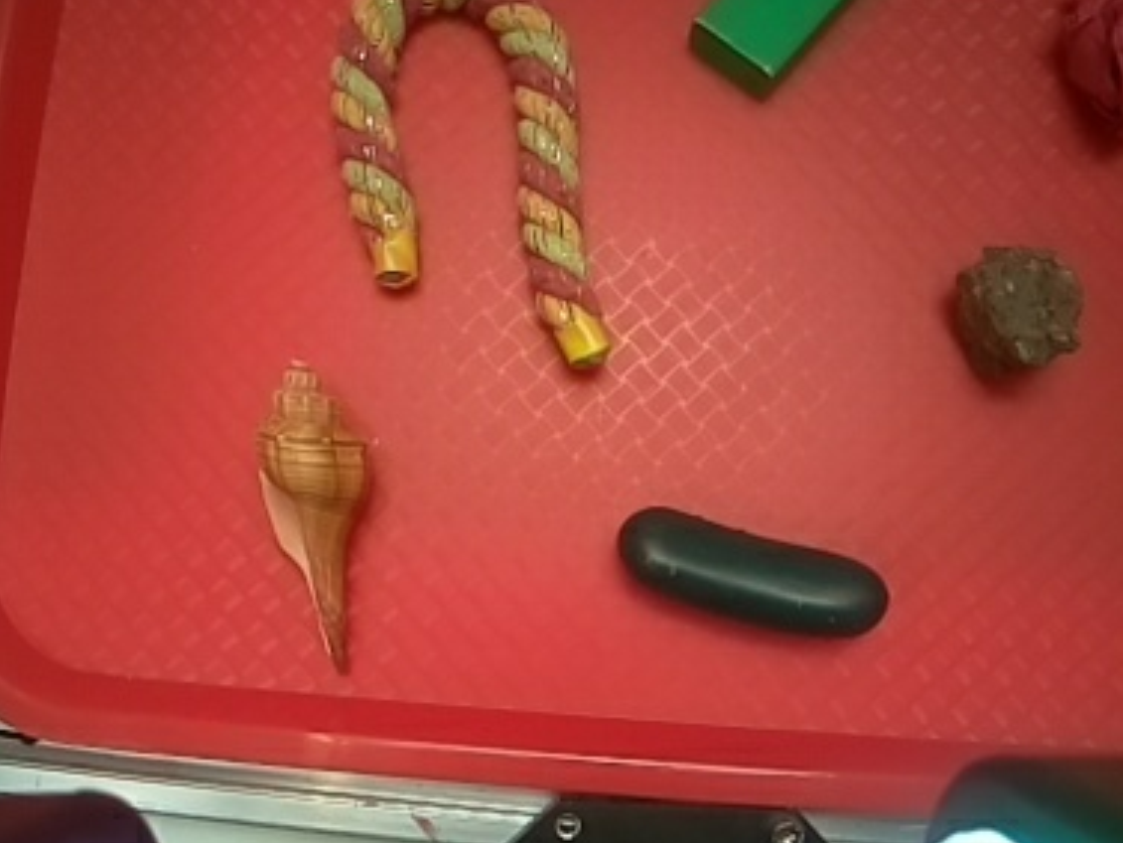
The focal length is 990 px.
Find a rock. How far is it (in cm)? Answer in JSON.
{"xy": [1014, 311], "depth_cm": 25.9}
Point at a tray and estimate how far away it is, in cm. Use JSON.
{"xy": [64, 635], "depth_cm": 27.9}
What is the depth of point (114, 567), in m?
0.280
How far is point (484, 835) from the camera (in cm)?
27.4
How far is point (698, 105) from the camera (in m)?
0.288
